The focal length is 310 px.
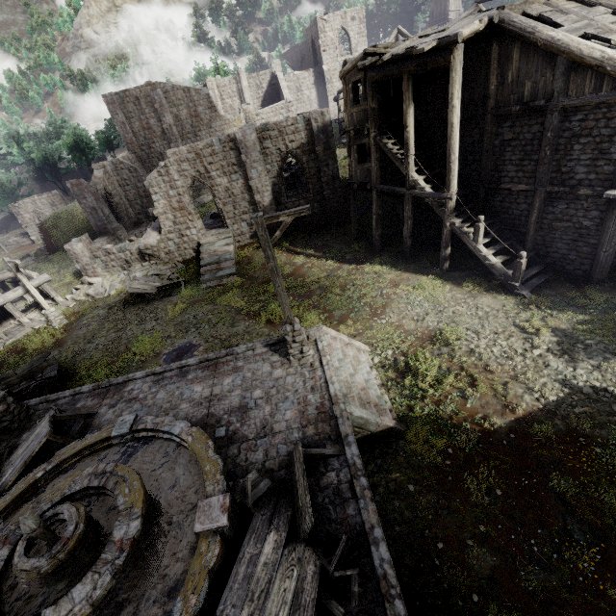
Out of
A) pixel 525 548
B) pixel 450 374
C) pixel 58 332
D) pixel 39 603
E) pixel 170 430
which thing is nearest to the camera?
pixel 39 603

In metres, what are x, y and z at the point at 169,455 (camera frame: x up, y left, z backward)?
(-3.66, 3.42, -7.64)

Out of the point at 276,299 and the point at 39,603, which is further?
the point at 276,299

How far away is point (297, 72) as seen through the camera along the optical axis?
39156 millimetres

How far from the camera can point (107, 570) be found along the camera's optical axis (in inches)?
209

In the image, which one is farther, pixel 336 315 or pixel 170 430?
pixel 336 315

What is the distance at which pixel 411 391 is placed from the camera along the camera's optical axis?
397 inches

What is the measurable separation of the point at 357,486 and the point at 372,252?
15.1 metres

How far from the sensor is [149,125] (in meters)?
35.7

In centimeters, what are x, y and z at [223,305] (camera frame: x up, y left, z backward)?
(14, 482, -1764)

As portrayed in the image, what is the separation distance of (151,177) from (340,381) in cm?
1974

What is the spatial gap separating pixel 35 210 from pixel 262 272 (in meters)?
43.2

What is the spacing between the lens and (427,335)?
39.8ft

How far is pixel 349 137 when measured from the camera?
17406 millimetres

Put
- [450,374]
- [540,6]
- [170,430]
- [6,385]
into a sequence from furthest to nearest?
1. [6,385]
2. [540,6]
3. [450,374]
4. [170,430]

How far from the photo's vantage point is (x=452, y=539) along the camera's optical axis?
6.75 metres

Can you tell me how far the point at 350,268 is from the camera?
61.3 ft

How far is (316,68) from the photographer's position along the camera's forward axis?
3938cm

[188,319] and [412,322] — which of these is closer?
[412,322]

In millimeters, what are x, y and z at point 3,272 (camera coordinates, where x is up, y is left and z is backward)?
(2572, 22300, -22547)

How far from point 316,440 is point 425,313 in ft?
26.2

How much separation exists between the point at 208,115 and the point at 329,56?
16.8 metres

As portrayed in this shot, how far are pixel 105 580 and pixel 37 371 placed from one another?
1364 centimetres
